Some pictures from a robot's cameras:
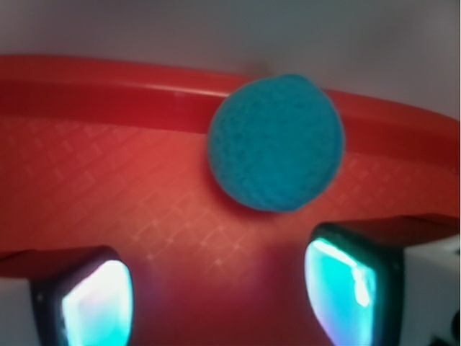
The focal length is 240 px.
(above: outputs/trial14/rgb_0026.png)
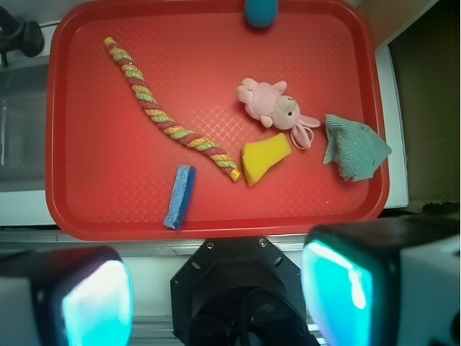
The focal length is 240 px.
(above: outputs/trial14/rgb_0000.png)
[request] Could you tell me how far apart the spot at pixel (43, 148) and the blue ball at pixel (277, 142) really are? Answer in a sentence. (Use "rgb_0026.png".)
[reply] My estimate is 3.3 in.
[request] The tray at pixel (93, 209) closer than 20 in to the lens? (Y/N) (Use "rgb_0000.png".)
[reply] Y
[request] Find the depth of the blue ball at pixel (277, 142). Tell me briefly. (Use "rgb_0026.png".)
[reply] 2.3 in, roughly.
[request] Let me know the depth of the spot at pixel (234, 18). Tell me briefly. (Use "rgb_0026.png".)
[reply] Close to 2.7 in.
